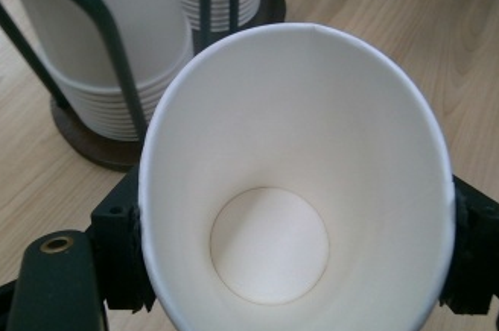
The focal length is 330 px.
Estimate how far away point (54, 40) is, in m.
0.137
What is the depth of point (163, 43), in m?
0.148
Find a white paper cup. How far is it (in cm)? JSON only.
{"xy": [295, 137], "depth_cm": 10.9}
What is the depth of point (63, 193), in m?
0.193
